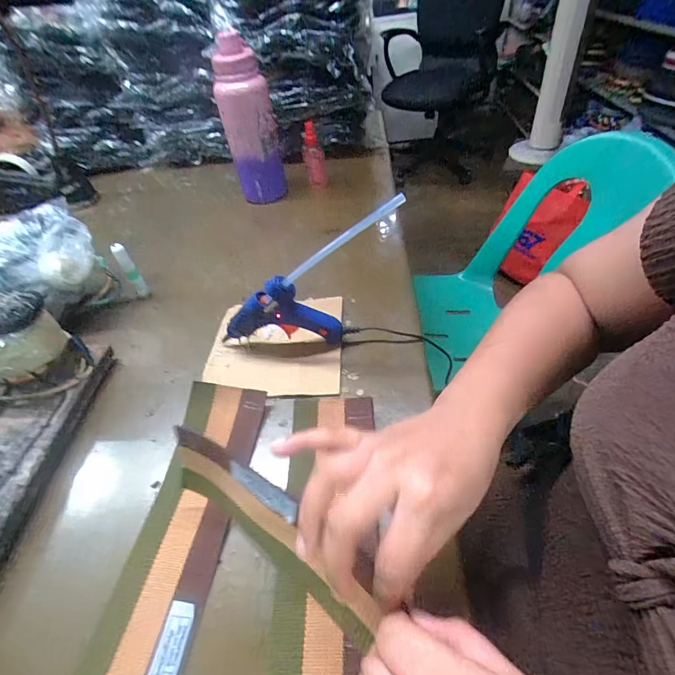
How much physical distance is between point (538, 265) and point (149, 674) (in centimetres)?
153.3

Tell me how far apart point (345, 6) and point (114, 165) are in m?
0.637

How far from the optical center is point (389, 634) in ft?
0.531

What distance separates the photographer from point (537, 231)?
4.329ft

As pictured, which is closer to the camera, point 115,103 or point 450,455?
point 450,455

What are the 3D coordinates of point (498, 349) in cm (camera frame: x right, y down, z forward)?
(12.4, 0.9, 29.2)

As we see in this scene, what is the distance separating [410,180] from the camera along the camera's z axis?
7.610 ft

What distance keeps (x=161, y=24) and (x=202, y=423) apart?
77.1cm

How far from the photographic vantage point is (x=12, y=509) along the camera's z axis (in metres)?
0.324

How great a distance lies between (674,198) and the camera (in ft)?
0.778

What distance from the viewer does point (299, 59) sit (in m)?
0.685

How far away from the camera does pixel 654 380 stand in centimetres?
20.0

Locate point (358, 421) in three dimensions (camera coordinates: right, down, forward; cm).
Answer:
(2.0, 8.0, 35.9)

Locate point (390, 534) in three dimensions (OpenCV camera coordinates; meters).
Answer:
(0.026, 0.099, 0.189)

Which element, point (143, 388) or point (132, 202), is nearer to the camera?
point (143, 388)

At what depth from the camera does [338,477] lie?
7.97 inches

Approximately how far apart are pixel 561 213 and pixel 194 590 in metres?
1.459

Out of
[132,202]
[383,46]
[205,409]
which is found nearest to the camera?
[205,409]

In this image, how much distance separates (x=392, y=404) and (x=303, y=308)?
14.4 cm

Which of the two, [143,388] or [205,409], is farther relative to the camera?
[143,388]

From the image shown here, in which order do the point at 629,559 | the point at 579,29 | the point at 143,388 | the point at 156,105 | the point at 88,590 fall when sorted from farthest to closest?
the point at 579,29, the point at 156,105, the point at 143,388, the point at 88,590, the point at 629,559

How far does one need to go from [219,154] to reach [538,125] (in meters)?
1.657

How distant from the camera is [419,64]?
213.3 cm
